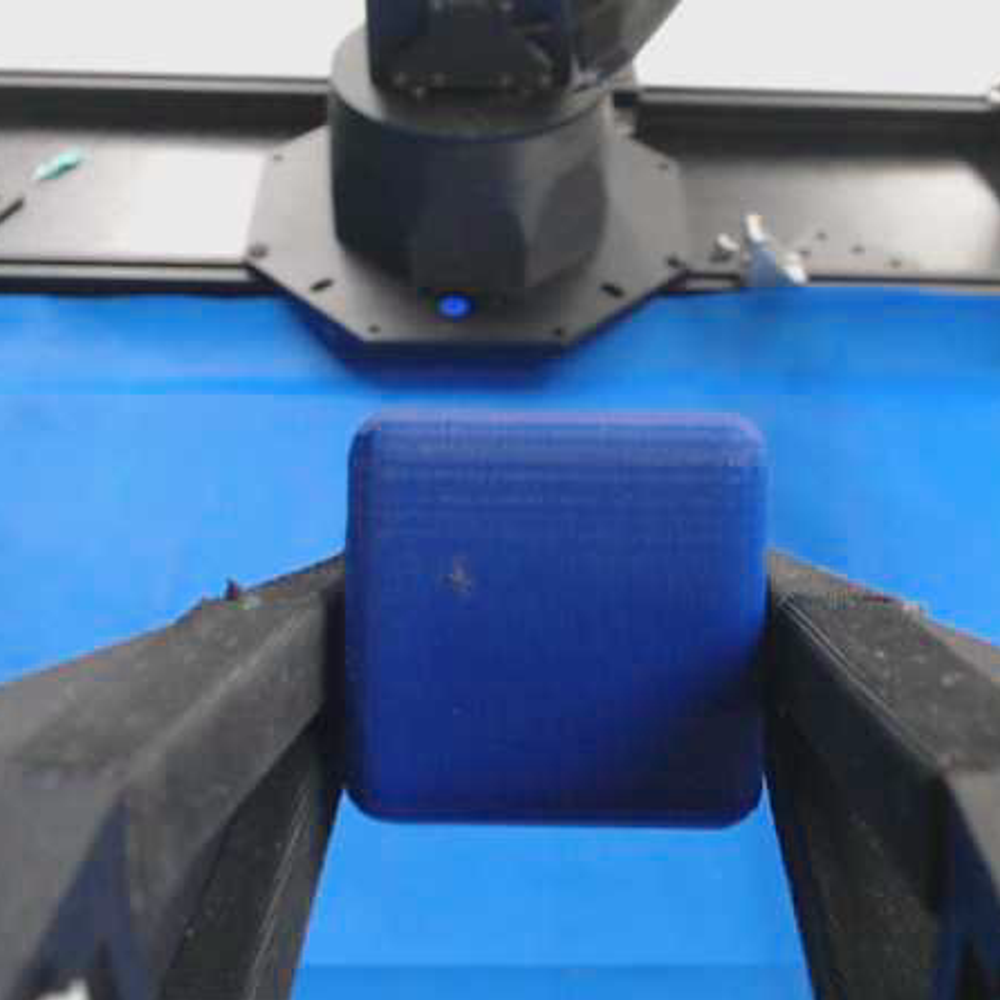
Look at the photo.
[request] Which has the lower depth value, the black frame rail at column 90, row 274 or the blue block at column 557, row 615? Tell me briefly.
[reply] The nearer one is the blue block.
[request] Does the blue block at column 557, row 615 stretch wider than 0.03 metres?
[reply] Yep.
